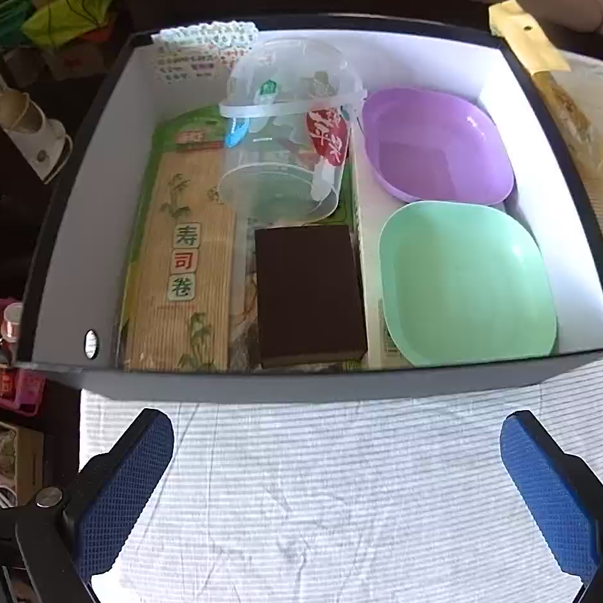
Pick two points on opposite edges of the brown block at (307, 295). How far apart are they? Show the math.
Actual size ≈ 6.9 cm
Endpoints: (257, 298), (361, 293)
Size in the image = √((361 − 257)² + (298 − 293)²) = 104 px
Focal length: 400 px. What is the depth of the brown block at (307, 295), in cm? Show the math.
Distance from the camera = focal length × actual size ÷ size in the image = 400 × 6.9 ÷ 104 = 26.5 cm
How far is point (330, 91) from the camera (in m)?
0.251
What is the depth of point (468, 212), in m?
0.276
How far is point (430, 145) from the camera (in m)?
0.311
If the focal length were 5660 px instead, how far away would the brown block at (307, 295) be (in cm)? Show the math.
Distance from the camera = focal length × actual size ÷ size in the image = 5660 × 6.9 ÷ 104 = 375.5 cm
